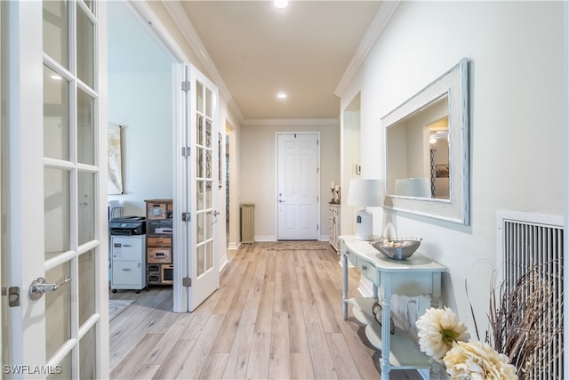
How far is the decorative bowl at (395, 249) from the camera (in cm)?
160.5
